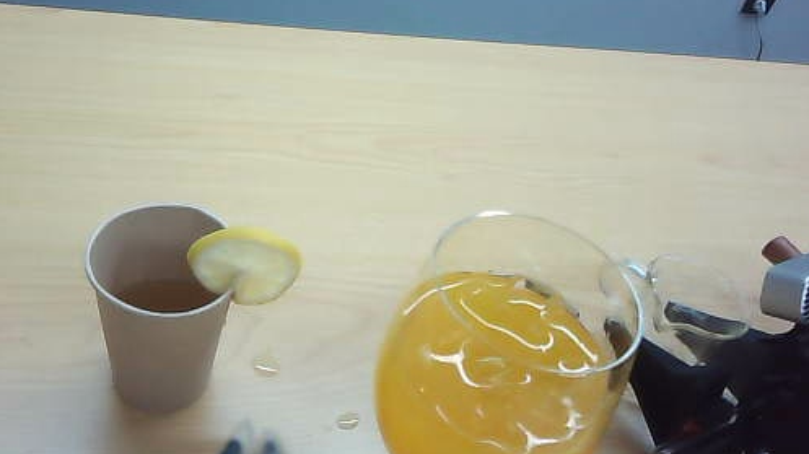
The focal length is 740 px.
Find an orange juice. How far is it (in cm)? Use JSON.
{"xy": [495, 409], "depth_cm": 23.8}
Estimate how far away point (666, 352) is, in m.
0.413
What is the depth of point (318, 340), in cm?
44.6
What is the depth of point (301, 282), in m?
0.479
